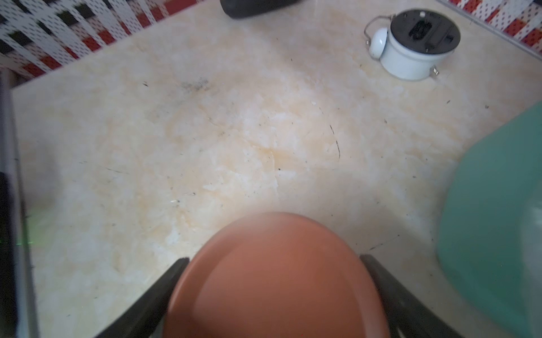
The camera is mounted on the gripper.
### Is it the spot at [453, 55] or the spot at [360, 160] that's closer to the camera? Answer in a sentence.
The spot at [360, 160] is closer.

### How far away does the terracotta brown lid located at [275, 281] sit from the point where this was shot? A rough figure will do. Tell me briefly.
About 8 cm.

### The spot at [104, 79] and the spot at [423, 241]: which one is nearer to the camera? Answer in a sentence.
The spot at [423, 241] is closer to the camera.

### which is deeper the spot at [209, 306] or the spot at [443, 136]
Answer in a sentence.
The spot at [443, 136] is the farther one.

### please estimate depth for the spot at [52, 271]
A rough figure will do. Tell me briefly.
Roughly 21 cm from the viewpoint.

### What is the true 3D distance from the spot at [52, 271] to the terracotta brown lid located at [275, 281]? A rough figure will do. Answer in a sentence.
That's roughly 29 cm.

